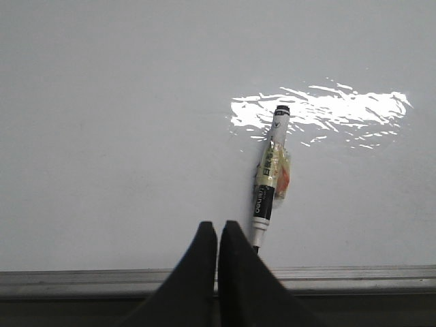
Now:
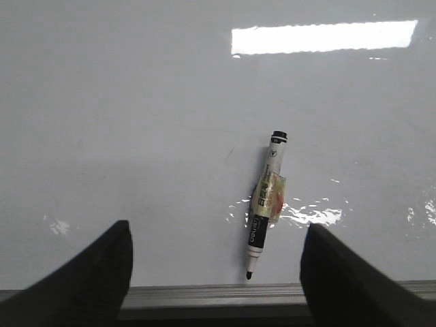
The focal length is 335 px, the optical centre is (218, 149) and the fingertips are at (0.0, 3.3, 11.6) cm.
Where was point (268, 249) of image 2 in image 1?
[274, 228]
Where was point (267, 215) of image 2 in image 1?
[273, 185]
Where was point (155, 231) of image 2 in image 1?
[155, 209]
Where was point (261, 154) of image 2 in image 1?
[264, 134]
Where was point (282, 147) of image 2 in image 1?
[285, 119]
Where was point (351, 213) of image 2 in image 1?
[362, 192]
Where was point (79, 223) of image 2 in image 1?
[75, 200]
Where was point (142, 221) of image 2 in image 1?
[141, 199]
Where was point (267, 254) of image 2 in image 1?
[274, 233]
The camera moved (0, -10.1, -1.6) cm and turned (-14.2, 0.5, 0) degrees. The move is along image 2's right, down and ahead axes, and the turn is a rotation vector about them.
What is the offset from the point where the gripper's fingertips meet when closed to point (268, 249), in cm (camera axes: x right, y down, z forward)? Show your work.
Same point in image 1: (274, 228)
Lens distortion: small
With the camera's turn undone = (274, 228) rotated by (14.2, -0.5, 0) degrees = (270, 144)
Shift in y = 144 − 249 = -105 px
Pixels from centre = 144 − 149 = -5 px
Depth = (focal length × move down − pixels from centre × move ahead) ÷ shift = (335 × (-10.1) − (-5) × (-1.6)) ÷ (-105) = (-3383.5 − 8) ÷ (-105) = -3391.5 ÷ (-105) = 32.3 cm
Right of the camera = (x − centre x) × depth ÷ focal length = (268 − 218) × 32.3 ÷ 335 = 4.8 cm
Down from the camera = (y − centre y) × depth ÷ focal length = (249 − 149) × 32.3 ÷ 335 = 9.6 cm
From the fingertips = (right, down, depth) − fingertips = (4.8, 9.6, 32.3) − (0.0, 3.3, 11.6) = (4.8, 6.3, 20.7) cm
Would closing now pinch that exact spot? no
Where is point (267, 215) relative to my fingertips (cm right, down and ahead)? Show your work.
Same point in image 1: (273, 185)
Lens distortion: small
With the camera's turn undone = (273, 185) rotated by (14.2, -0.5, 0) degrees = (270, 102)
Shift in y = 102 − 215 = -113 px
Pixels from centre = 102 − 149 = -47 px
Depth = (focal length × move down − pixels from centre × move ahead) ÷ shift = (335 × (-10.1) − (-47) × (-1.6)) ÷ (-113) = (-3383.5 − 75.2) ÷ (-113) = -3458.7 ÷ (-113) = 30.6 cm
Right of the camera = (x − centre x) × depth ÷ focal length = (267 − 218) × 30.6 ÷ 335 = 4.5 cm
Down from the camera = (y − centre y) × depth ÷ focal length = (215 − 149) × 30.6 ÷ 335 = 6.0 cm
From the fingertips = (right, down, depth) − fingertips = (4.5, 6.0, 30.6) − (0.0, 3.3, 11.6) = (4.5, 2.7, 19.0) cm
Would closing now pinch that exact spot? no
